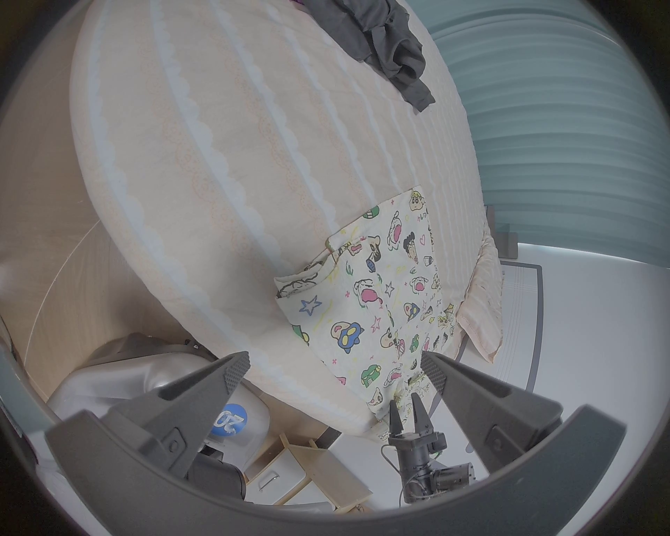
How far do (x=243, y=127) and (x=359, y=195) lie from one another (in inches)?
6.03

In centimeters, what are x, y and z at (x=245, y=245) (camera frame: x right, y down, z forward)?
(-7.6, -1.9, 14.5)

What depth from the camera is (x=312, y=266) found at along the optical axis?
0.616 ft

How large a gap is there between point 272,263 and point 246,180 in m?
0.08

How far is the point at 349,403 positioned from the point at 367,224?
0.29 metres

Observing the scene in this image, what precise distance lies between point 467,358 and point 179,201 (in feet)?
3.94

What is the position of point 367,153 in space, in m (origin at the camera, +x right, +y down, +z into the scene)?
(0.047, -0.160, 0.224)

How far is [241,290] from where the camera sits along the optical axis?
147 millimetres

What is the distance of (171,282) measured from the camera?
0.12 meters

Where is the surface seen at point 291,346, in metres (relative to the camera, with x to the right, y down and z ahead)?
(-0.047, 0.085, 0.184)

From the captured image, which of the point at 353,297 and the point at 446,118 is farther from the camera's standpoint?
the point at 446,118

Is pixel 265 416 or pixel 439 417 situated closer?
pixel 265 416

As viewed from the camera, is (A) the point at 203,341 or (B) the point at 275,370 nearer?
(A) the point at 203,341

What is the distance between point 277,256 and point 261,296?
3.9 cm

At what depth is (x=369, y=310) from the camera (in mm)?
238

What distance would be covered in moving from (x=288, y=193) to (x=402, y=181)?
0.21 metres

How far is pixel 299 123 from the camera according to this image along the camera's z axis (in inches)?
6.23

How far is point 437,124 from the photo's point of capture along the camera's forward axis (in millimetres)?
392

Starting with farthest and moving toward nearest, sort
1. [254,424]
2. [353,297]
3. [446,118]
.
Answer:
[446,118] > [254,424] > [353,297]

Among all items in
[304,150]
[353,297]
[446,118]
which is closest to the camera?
[304,150]

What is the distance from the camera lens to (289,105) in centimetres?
14.7

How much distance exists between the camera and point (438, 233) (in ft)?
1.33

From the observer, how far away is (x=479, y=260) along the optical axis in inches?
31.52
